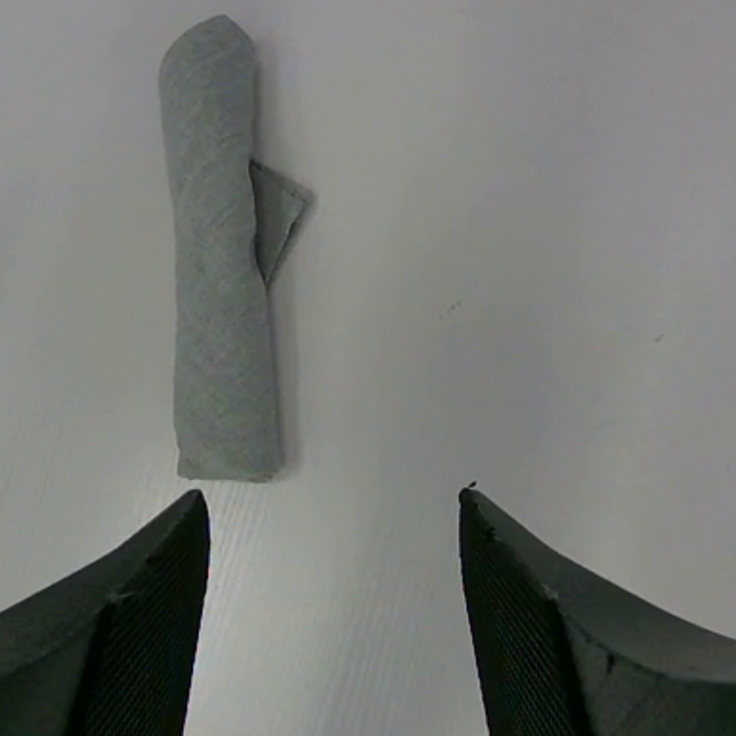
**Question:** How far are you from the cloth seen at (x=239, y=209)? Measure from the fingertips.
(a) 40.6 centimeters (b) 27.9 centimeters
**Answer:** b

